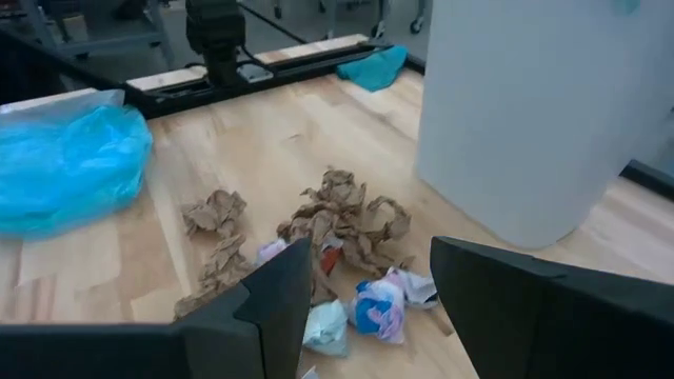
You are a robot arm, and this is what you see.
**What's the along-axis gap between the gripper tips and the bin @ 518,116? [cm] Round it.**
20

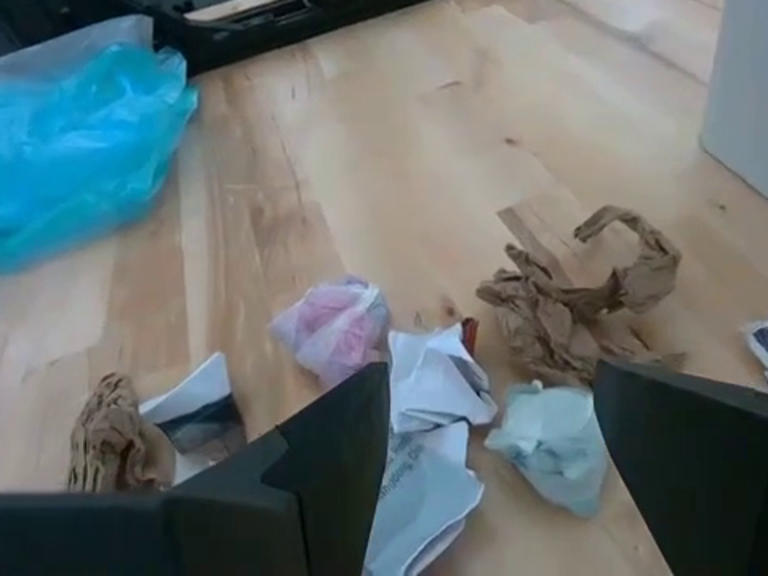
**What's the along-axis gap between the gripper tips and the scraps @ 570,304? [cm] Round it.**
11

